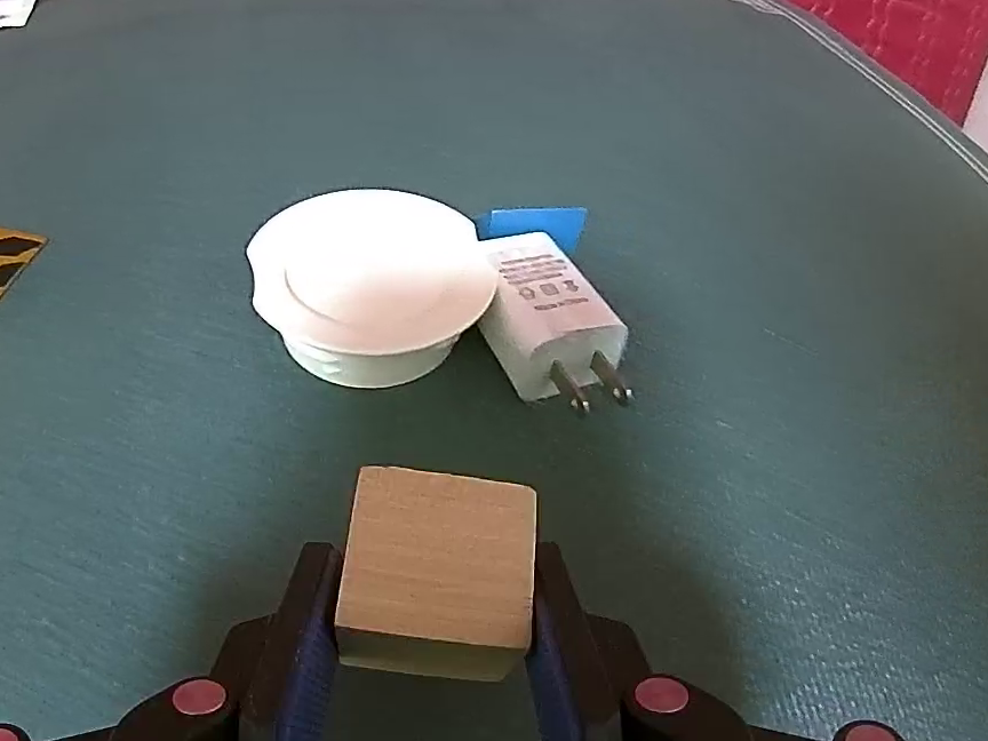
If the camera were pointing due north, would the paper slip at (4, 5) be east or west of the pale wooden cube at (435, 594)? west
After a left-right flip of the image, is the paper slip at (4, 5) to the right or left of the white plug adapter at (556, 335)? right
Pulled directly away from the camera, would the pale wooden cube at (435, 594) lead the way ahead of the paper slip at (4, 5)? no
